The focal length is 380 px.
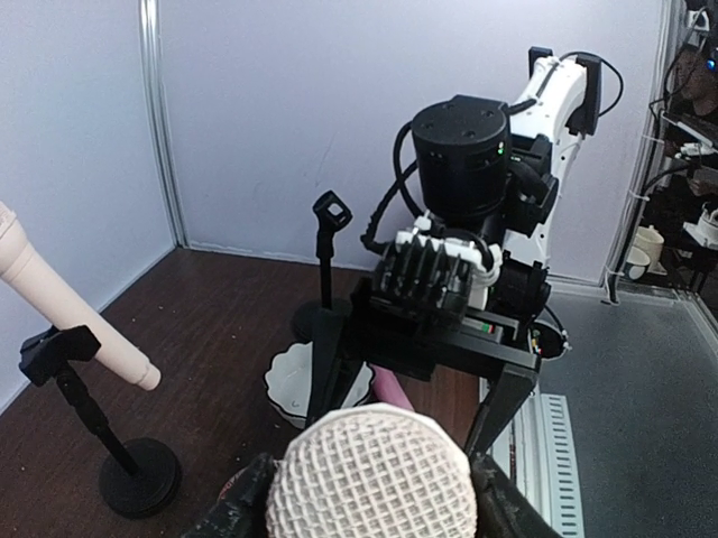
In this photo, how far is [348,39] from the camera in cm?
58.9

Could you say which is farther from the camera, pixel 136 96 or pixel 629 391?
pixel 136 96

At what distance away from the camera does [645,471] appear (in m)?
0.351

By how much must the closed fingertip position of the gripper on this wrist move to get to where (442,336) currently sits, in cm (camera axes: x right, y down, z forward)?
(3.7, -2.3, 10.2)

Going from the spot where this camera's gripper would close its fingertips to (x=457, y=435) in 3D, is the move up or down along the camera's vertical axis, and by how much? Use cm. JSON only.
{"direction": "down", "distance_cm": 13.9}

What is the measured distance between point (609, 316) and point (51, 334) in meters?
0.819

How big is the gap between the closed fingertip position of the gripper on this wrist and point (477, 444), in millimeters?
103

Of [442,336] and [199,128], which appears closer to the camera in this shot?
[442,336]

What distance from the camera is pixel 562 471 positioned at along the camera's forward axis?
0.373 metres

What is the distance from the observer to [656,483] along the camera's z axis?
33.3 centimetres

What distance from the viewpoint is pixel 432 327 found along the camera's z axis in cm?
19.9

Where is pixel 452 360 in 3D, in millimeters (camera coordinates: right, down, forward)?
(46, 44, 203)

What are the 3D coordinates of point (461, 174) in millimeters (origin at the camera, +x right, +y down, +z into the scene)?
(51, -59, 201)

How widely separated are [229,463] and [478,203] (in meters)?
0.389

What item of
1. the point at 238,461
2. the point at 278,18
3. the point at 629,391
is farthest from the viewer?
the point at 278,18

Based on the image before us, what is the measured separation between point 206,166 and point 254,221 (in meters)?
0.173

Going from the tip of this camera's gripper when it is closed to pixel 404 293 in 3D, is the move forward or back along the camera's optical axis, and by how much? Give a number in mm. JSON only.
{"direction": "forward", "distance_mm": 49}

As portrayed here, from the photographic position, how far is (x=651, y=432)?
1.309 feet

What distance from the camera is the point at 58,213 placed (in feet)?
1.720

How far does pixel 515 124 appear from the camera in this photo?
30.2 cm

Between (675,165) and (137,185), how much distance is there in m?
1.108

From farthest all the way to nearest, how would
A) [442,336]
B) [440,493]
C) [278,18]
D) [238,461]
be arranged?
[278,18] > [238,461] > [442,336] > [440,493]

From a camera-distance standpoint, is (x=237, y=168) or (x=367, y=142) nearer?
(x=367, y=142)

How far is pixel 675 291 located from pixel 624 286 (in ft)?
0.544

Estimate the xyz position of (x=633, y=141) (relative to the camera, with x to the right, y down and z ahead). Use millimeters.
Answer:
(488, -256, 550)

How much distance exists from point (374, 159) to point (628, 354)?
0.588 m

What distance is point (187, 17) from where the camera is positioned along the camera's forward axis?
0.604 meters
